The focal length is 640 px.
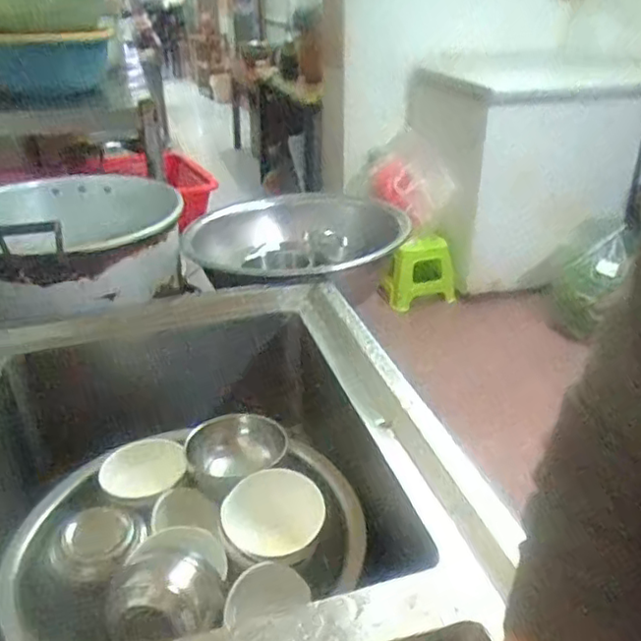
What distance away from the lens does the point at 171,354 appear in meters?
0.958

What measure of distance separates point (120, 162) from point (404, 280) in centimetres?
141.6

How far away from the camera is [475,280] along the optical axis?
2.765m

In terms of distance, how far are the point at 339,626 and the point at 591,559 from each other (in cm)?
21.8

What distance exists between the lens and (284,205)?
1354 mm

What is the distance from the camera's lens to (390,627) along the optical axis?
49.3 cm

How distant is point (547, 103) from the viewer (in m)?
2.683

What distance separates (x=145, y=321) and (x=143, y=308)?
3.4 cm

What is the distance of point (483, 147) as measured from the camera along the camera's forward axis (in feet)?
8.429

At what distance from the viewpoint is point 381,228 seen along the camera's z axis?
1.304m

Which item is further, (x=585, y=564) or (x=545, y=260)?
(x=545, y=260)

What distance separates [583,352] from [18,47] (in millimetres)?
2086

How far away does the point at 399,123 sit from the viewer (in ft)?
9.012

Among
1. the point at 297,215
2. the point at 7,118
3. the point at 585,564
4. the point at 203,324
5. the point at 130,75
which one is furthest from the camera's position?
the point at 130,75

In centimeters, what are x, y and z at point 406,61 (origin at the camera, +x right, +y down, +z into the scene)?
(33.5, -100.8, 250.5)

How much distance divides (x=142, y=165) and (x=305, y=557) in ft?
3.986

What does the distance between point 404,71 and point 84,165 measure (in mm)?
1498

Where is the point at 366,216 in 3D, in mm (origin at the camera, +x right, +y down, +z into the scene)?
(95, -215, 1336)

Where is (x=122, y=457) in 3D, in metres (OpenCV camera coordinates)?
(-0.253, 0.175, 0.820)

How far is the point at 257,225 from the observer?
1.323 meters

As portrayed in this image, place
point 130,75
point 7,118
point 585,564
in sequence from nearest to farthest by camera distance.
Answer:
point 585,564
point 7,118
point 130,75

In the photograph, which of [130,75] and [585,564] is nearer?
[585,564]
